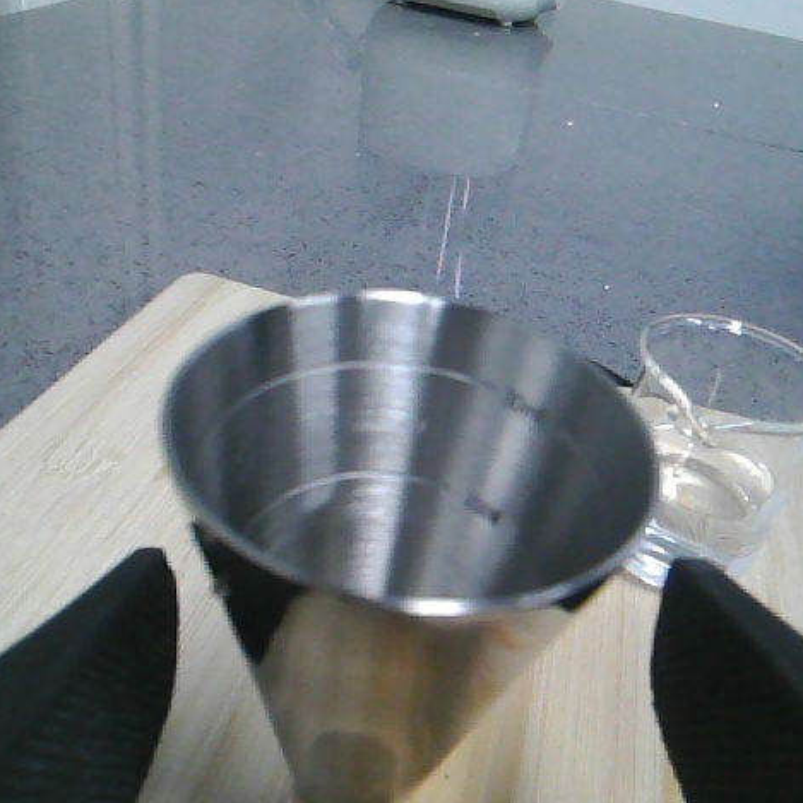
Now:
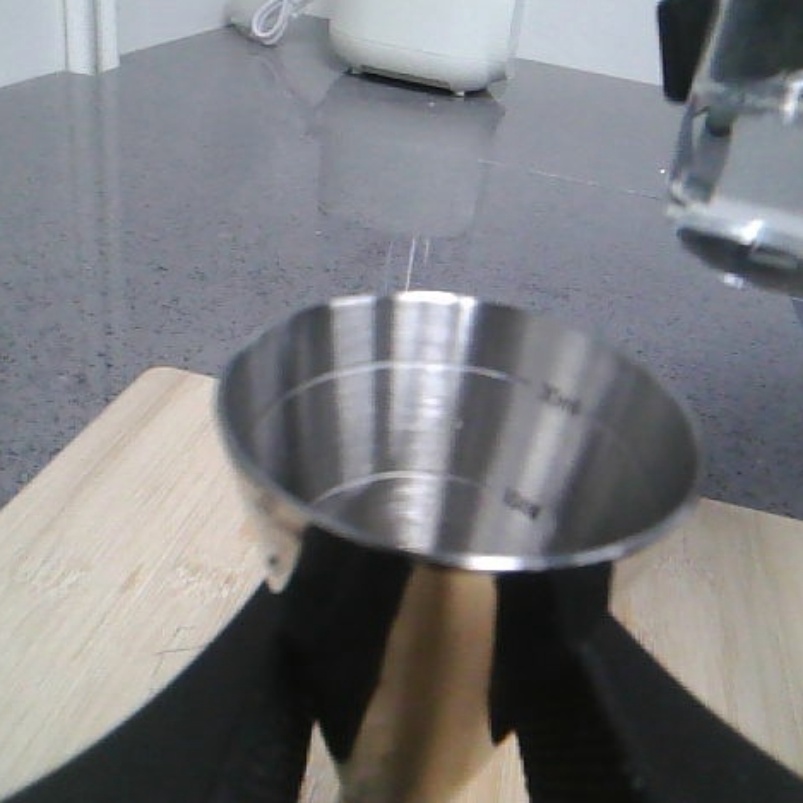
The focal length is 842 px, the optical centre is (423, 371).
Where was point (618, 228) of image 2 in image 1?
[669, 160]
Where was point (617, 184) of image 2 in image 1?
[668, 116]
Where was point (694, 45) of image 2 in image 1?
out of view
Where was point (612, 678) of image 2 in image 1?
on the gripper
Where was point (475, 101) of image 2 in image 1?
[522, 32]
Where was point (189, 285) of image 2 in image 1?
[226, 200]
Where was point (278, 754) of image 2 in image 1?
on the gripper
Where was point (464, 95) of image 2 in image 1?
[512, 25]
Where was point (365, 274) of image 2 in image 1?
[405, 196]
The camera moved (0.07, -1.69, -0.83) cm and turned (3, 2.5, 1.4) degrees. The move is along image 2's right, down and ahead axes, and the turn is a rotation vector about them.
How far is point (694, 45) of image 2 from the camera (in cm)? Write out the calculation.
Match in image 1: out of view, so can't triangulate
Estimated depth ≈ 18.7 cm
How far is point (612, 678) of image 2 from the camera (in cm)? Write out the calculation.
Match in image 1: it moves with the camera, so can't triangulate
Estimated depth ≈ 8.2 cm
